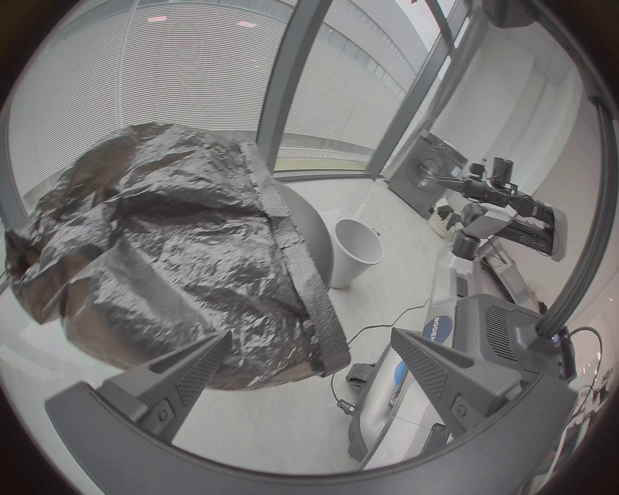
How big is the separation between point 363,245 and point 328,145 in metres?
1.110

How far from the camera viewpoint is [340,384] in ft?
1.558

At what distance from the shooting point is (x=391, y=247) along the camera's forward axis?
3.607 feet

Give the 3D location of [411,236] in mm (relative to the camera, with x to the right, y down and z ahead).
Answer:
(902, -103, 1336)

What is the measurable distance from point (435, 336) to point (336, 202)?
110.4cm

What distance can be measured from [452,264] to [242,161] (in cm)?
56.0

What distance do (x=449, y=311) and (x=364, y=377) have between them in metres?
0.323

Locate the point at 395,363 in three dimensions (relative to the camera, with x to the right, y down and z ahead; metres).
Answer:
(0.224, 0.301, 0.350)

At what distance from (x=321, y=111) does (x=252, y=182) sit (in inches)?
48.96

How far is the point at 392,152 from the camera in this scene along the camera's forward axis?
162.9cm

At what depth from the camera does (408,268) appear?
102.0cm

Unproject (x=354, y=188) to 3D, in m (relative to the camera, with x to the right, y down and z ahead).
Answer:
(0.432, -0.574, 1.525)

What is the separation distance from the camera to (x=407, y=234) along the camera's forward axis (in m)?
1.327

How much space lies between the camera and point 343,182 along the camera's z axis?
152.1 cm

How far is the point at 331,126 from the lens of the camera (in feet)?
3.924

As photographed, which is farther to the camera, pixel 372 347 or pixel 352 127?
pixel 352 127

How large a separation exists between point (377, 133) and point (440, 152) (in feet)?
2.428

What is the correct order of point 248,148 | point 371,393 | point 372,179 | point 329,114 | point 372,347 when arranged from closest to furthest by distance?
1. point 248,148
2. point 371,393
3. point 372,347
4. point 329,114
5. point 372,179

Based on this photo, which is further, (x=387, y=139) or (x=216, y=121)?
(x=387, y=139)

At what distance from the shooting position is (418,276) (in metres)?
1.009

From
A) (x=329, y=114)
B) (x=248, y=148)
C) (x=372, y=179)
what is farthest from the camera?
(x=372, y=179)

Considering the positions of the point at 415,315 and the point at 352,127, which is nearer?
the point at 415,315

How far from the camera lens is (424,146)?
1455 mm
